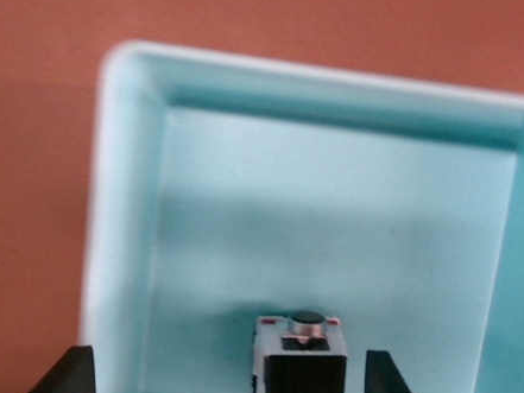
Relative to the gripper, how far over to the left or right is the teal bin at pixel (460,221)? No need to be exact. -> Right: 5 in.
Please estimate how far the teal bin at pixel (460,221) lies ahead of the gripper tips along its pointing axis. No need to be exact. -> Roughly 5 in.
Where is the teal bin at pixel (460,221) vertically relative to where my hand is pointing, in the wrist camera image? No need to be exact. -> Up: 1 in.
